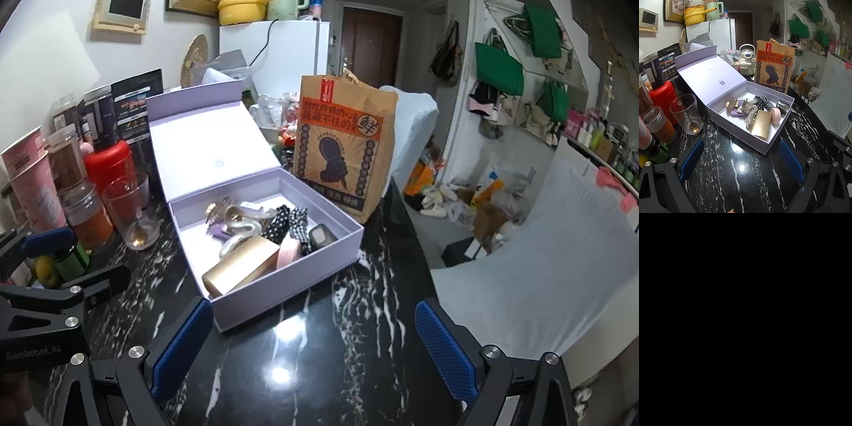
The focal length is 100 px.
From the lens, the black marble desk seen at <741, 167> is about 22.2 centimetres away.
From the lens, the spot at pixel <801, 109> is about 39.0 centimetres away.
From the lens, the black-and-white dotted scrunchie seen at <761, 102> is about 37.6 centimetres away.
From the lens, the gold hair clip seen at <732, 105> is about 35.2 centimetres away.
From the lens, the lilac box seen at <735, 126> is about 26.1 centimetres away.
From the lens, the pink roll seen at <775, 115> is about 29.7 centimetres away.
